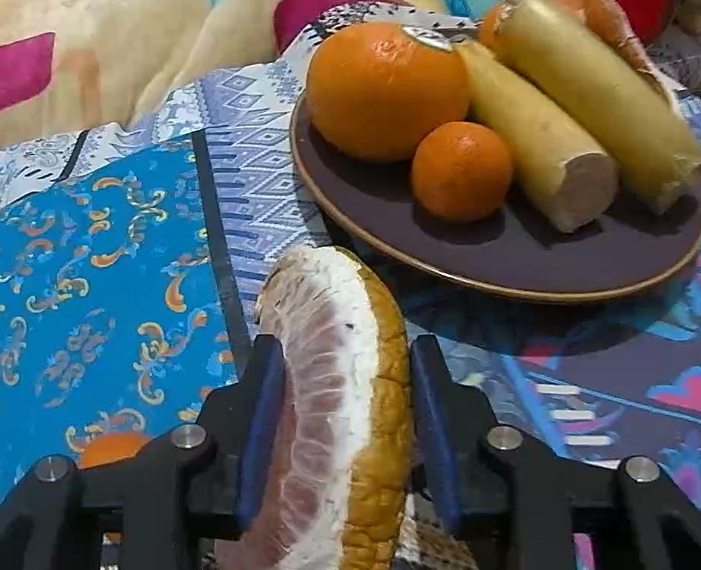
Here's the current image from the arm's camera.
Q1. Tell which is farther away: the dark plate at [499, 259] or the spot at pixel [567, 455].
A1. the dark plate at [499, 259]

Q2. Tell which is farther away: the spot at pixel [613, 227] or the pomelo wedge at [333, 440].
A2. the spot at pixel [613, 227]

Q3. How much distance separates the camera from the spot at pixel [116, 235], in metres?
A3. roughly 0.183 m

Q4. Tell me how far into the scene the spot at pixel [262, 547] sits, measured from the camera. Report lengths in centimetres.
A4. roughly 9.6 cm

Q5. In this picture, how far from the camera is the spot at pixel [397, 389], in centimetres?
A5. roughly 10.5 cm

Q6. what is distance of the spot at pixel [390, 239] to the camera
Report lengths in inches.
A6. roughly 6.0 in

